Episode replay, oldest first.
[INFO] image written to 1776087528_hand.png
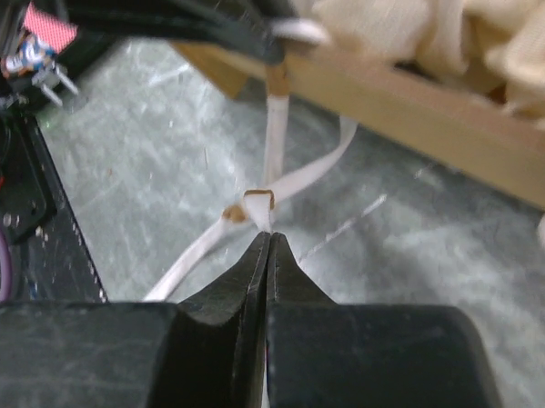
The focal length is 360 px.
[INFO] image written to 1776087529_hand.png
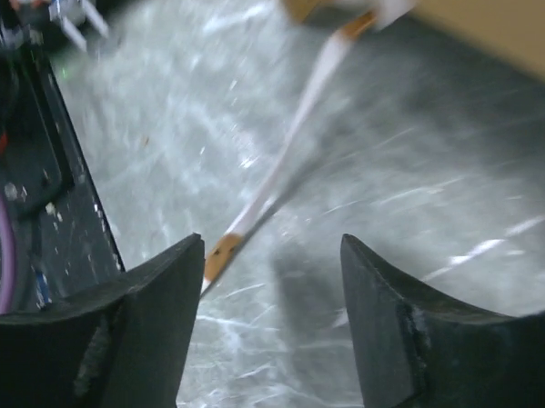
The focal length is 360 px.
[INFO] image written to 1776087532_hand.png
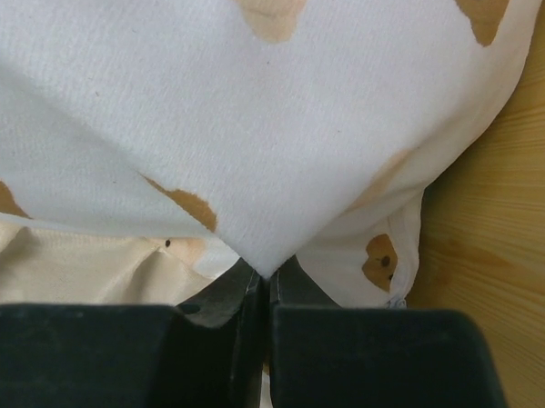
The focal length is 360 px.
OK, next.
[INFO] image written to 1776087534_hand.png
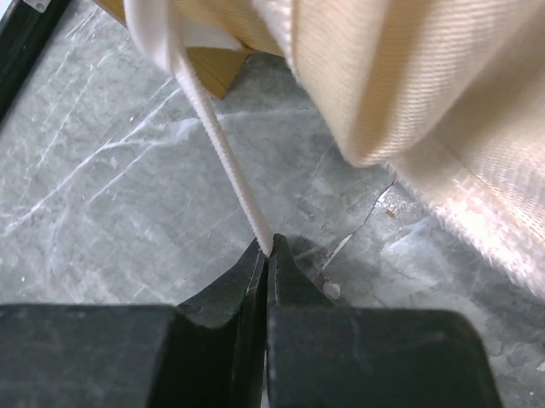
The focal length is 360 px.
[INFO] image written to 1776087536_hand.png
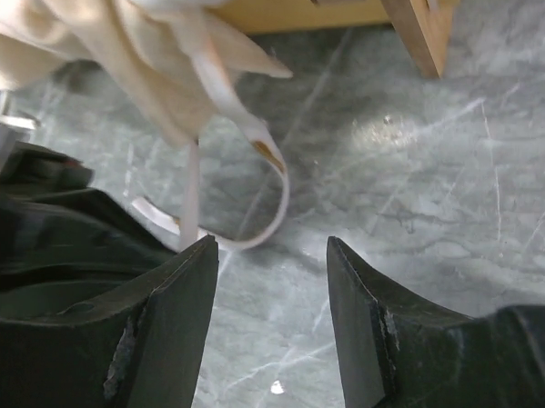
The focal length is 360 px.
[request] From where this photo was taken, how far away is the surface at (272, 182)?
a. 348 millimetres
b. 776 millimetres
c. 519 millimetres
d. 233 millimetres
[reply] d
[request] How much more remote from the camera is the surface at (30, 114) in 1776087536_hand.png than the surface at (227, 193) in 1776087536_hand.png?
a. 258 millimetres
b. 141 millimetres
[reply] b
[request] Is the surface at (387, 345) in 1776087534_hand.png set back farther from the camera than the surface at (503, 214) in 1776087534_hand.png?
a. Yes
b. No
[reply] b
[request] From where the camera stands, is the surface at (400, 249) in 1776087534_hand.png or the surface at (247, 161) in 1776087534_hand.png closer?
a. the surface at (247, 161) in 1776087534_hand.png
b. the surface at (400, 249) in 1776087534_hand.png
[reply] b
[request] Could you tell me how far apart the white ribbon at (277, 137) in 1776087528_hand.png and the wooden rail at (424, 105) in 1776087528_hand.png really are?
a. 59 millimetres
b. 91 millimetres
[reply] b
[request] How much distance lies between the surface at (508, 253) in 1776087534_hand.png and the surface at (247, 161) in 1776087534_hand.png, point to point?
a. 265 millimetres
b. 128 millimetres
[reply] b
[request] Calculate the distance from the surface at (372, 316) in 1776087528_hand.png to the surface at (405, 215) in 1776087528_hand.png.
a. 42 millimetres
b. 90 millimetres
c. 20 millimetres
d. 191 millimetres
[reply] d
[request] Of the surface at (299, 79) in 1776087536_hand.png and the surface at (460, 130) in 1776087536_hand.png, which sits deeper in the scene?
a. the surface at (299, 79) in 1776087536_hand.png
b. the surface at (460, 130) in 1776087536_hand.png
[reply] a
